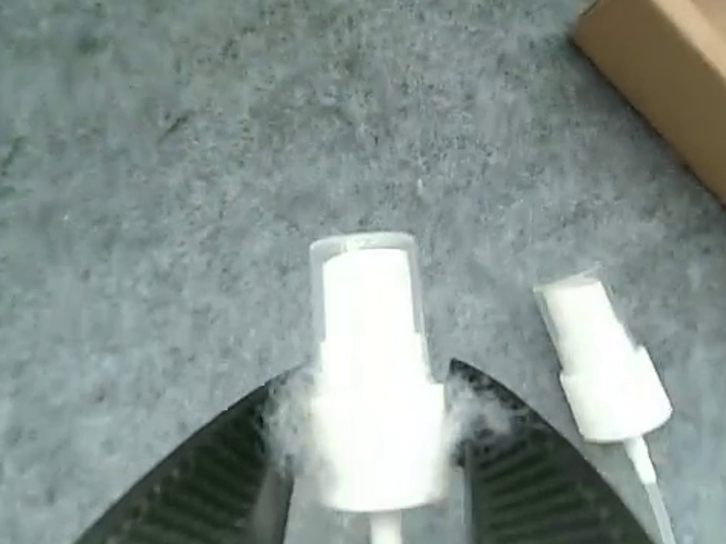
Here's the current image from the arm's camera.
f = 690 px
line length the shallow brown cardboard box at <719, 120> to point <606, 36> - 31 millimetres
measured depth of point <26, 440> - 175 millimetres
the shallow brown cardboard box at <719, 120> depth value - 153 millimetres
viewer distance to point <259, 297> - 177 millimetres
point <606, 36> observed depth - 162 millimetres
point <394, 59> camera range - 176 millimetres
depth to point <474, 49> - 177 millimetres
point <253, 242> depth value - 176 millimetres
